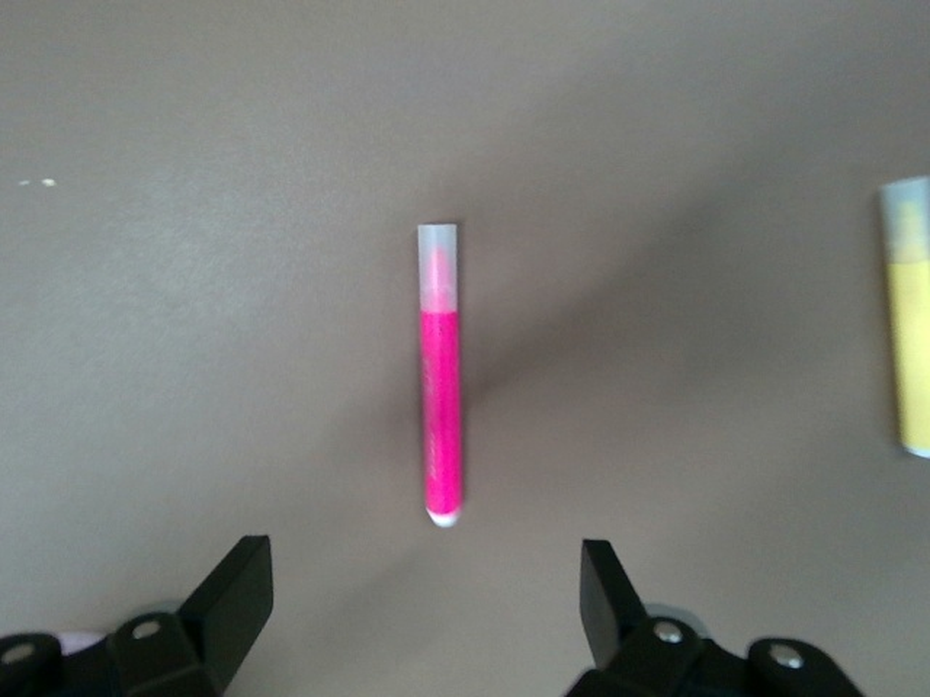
Suppose a detector swapped the horizontal pixel positions of the pink pen at <438, 238> and the yellow pen at <906, 199>, with x growing rightward. Would the x-value it gives the yellow pen at <906, 199> be too large or too small?
a) too large
b) too small
-> b
In a photo editor, should I drag the pink pen at <438, 238> right or left to bring it horizontally closer to the yellow pen at <906, 199>?
a) left
b) right
-> b
